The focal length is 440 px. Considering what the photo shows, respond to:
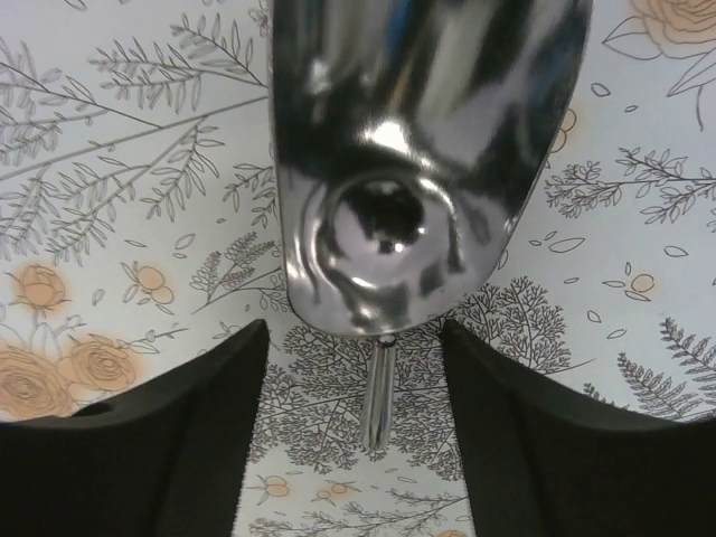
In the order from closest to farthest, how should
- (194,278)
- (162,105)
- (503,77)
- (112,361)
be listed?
(503,77), (162,105), (194,278), (112,361)

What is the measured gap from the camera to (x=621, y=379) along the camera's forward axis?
170 millimetres

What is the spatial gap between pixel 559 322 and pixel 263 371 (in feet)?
0.349

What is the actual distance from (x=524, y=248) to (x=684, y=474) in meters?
0.109

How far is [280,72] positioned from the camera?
110mm

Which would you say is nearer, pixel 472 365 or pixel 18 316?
pixel 472 365

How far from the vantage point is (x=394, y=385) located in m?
0.175

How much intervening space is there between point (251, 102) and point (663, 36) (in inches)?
4.54

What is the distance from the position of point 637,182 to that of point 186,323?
0.164 m

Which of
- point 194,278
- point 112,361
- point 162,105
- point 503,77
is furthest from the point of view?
point 112,361

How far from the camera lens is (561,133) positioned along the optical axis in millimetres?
129

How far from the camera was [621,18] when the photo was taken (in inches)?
4.54

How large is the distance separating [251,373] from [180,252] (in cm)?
5.6

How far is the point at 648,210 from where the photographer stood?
0.138 meters

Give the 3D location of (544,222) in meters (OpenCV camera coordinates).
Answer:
(0.060, -0.017, 0.142)

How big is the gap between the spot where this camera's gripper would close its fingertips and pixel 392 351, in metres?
0.019

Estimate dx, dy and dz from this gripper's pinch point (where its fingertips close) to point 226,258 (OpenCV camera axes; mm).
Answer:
(-45, -24, 6)

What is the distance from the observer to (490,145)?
0.113m

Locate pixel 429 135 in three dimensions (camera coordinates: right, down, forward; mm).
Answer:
(18, -35, 110)

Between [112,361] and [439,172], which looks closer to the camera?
[439,172]

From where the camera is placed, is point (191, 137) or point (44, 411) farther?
point (44, 411)

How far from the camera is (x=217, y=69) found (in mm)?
127

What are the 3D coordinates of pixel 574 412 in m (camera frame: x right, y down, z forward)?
(0.036, 0.023, 0.074)

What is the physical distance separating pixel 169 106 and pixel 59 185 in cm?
4.9

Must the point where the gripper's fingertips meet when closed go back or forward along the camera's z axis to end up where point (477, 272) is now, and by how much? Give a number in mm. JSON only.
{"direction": "back", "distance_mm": 20}

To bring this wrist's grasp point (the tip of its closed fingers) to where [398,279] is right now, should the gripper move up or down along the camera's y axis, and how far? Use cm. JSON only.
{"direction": "up", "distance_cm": 1.8}

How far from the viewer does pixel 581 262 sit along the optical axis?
0.148m
